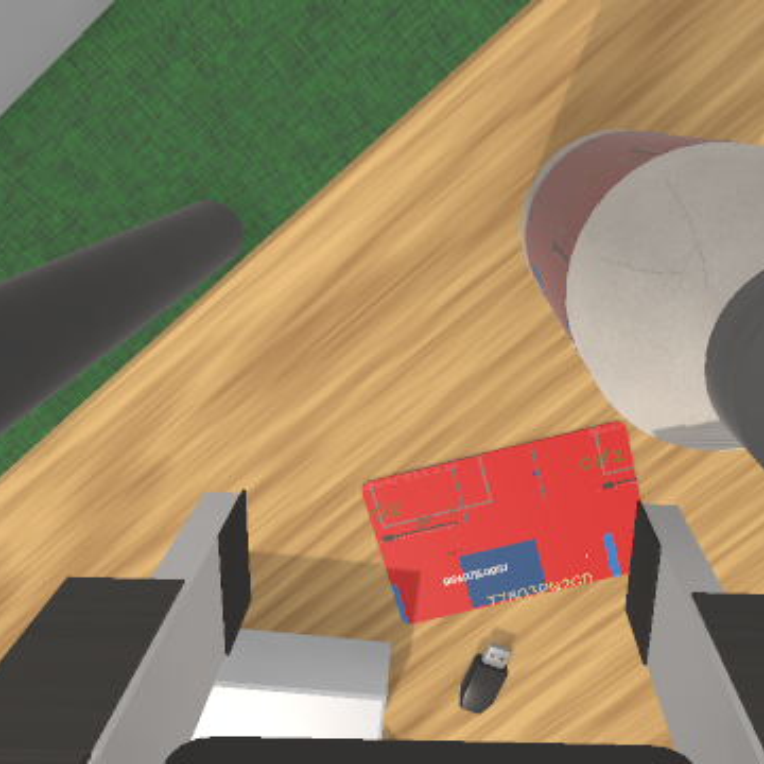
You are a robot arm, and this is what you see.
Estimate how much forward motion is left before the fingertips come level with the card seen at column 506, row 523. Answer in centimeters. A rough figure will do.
11 cm
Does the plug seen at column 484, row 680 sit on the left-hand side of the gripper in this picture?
nope
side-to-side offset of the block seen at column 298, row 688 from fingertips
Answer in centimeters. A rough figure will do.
left by 5 cm
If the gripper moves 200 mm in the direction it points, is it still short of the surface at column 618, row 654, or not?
nope
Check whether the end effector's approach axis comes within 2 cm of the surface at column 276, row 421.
nope
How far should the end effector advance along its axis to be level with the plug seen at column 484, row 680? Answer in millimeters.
106 mm
